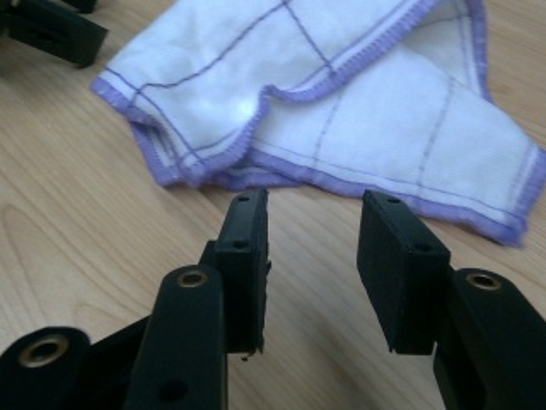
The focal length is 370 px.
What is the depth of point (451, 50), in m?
0.193
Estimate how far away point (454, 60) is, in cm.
19.3
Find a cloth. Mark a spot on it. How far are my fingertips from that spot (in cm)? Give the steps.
Where the fingertips would meet: at (306, 226), depth ≈ 11.2 cm
Cloth: at (325, 93), depth ≈ 16.4 cm
Ahead = object depth - fingertip depth = 16.4 - 11.2 = 5.2 cm
Right of the fingertips ≈ 1.2 cm
Down from the fingertips ≈ -5.6 cm
Distance = √(ahead² + right² + down²) = √(5.2² + 1.2² + (-5.6)²) = 7.7 cm
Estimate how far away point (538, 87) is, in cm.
20.3
